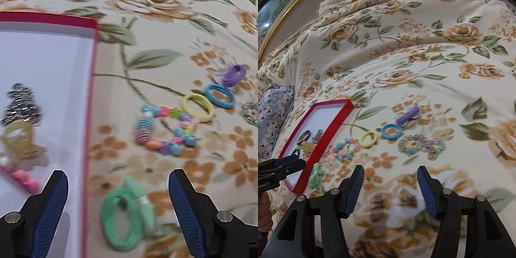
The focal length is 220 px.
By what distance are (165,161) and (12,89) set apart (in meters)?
0.17

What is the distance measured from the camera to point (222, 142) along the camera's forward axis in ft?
0.70

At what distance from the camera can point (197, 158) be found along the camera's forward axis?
0.655 feet

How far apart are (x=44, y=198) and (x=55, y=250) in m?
0.08

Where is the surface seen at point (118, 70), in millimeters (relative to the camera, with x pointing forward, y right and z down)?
(250, -12, -68)

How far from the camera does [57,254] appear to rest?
0.455 ft

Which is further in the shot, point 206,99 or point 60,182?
point 206,99

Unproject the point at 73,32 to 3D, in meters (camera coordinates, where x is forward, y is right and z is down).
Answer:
(0.261, -0.072, -0.125)

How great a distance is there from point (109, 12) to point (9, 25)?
15.3 cm

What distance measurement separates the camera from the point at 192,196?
9.2 cm

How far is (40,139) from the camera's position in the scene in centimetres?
18.4

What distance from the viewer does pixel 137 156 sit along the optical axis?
0.629 ft

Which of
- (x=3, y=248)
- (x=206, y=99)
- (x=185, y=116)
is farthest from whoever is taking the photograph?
(x=206, y=99)

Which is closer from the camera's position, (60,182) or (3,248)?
(3,248)

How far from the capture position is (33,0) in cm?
29.8

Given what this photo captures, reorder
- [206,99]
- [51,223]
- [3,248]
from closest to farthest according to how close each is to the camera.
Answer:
1. [3,248]
2. [51,223]
3. [206,99]

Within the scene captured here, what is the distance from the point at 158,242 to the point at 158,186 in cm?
4.9

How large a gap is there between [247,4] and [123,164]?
58.7cm

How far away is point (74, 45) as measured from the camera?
0.25 m

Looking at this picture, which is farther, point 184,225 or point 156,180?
point 156,180

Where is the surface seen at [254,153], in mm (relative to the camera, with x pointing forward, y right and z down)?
(214, 138, 28)

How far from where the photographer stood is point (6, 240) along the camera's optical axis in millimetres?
61

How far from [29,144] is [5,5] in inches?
11.14
